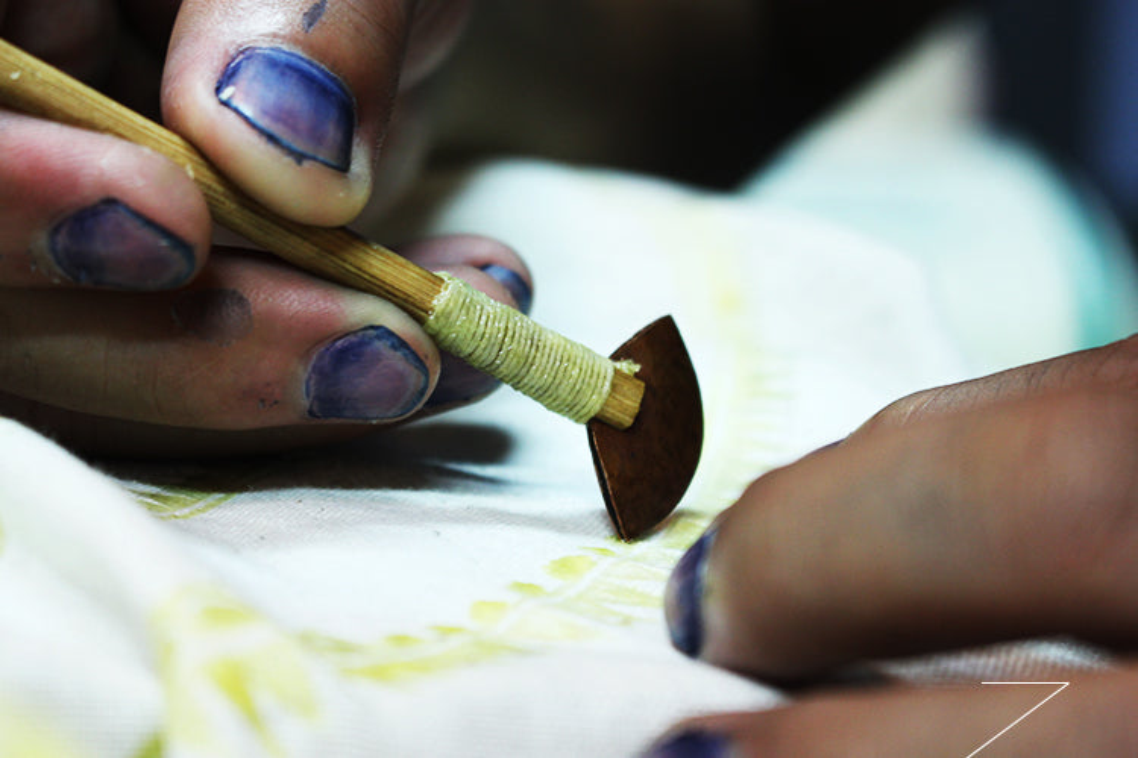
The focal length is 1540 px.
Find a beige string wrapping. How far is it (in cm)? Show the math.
Pixel: (521, 350)
Endpoints: (434, 305), (607, 396)
Size in pixels = sqrt((607 - 434)^2 + (396 - 305)^2) = 195 px
Actual size ≈ 1.8 cm
Distance = focal length * actual size / size in pixels = 1540 * 1.8 / 195 = 14.2 cm
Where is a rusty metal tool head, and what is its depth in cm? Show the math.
Pixel: (653, 435)
Endpoints: (631, 538), (671, 317)
Size in pixels = sqrt((671 - 631)^2 + (538 - 317)^2) = 225 px
Actual size ≈ 2.1 cm
Distance = focal length * actual size / size in pixels = 1540 * 2.1 / 225 = 14.4 cm
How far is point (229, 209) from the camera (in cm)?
12.9
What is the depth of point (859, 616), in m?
0.105
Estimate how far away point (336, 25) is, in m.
0.133
